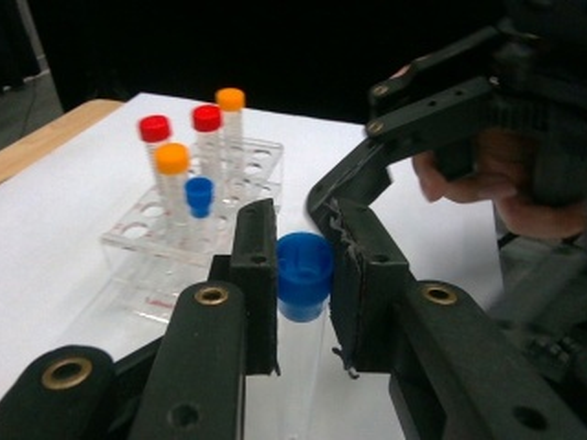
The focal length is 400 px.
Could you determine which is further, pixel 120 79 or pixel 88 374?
pixel 120 79

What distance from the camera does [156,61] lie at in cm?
119.6

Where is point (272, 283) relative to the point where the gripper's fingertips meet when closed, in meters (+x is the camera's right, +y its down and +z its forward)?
(-0.005, 0.005, -0.037)

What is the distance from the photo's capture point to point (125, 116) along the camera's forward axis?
543 mm

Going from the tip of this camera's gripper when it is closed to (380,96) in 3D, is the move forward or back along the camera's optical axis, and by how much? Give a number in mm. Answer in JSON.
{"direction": "forward", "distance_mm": 67}

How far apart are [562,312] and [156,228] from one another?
22.1 centimetres

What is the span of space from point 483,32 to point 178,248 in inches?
7.60

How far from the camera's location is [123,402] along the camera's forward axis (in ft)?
0.20

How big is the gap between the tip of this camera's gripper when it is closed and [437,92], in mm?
110

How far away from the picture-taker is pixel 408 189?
0.43m

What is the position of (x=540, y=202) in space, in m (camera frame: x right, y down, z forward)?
(0.109, -0.008, 0.185)

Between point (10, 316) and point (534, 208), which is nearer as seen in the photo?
point (534, 208)

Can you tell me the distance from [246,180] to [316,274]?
23.0 cm

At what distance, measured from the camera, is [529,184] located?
0.18 metres

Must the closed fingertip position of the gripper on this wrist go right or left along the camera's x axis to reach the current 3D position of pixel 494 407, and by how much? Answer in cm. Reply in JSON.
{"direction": "right", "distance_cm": 2.3}

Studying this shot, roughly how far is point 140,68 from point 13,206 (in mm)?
1036

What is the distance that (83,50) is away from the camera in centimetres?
130.1

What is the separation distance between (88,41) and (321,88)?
87.2 centimetres

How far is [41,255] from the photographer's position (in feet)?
1.08

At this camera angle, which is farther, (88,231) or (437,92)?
(88,231)

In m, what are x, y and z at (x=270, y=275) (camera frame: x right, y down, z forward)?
(-0.005, 0.011, 0.077)

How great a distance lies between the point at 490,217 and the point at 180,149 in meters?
0.31

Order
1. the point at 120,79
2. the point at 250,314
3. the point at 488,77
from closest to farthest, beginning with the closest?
the point at 250,314 < the point at 488,77 < the point at 120,79

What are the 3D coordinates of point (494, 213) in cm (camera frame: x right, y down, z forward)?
(19.6, -0.6, 40.6)

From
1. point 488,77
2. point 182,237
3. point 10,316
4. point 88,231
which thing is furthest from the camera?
point 88,231

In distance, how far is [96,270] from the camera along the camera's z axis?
0.32 m

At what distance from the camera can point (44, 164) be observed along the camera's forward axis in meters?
0.44
